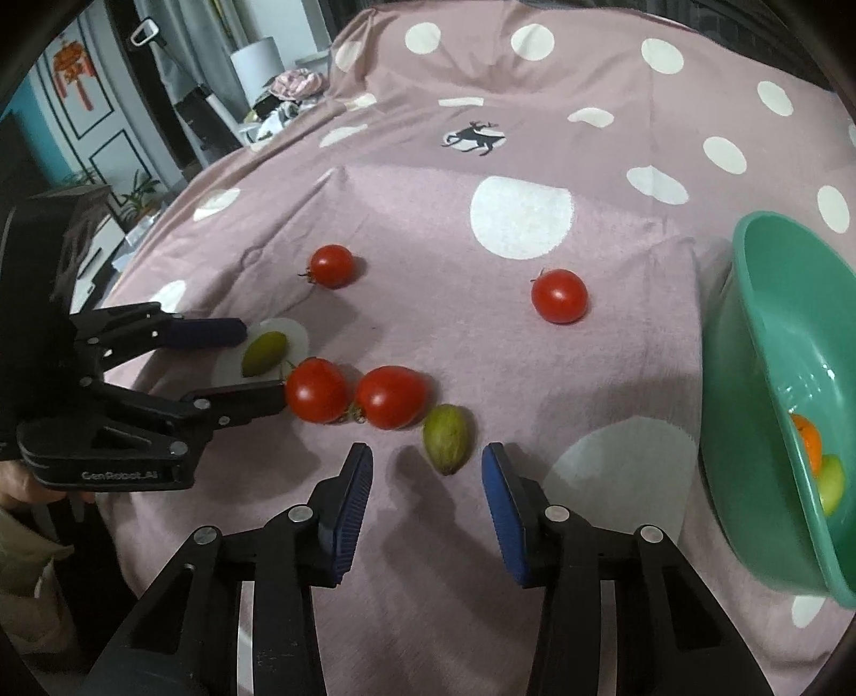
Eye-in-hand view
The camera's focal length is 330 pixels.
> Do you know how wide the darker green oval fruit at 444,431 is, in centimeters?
~1.8 centimeters
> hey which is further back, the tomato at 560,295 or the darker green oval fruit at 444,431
the tomato
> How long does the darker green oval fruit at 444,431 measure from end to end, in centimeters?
~2.8 centimeters
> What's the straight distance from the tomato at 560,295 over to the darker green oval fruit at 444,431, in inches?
~3.4 inches
